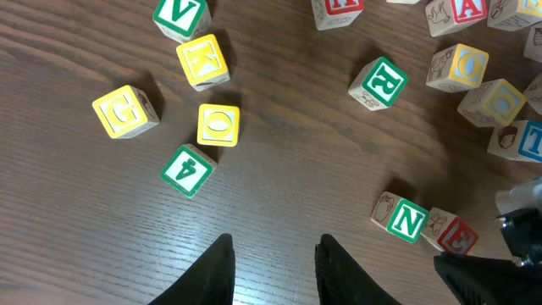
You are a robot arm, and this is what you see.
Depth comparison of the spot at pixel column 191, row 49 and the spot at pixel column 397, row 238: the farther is the spot at pixel column 397, row 238.
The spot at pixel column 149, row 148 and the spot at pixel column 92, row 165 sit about 4.8 cm from each other.
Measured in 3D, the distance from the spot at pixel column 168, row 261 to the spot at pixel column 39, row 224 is 10.8 cm.
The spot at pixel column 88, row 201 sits 22.7 cm from the camera.
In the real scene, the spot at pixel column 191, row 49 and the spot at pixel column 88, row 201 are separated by 15.2 cm, point to point.
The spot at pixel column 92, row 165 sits 22.6 cm from the camera.
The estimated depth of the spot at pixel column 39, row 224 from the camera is 22.4 cm.
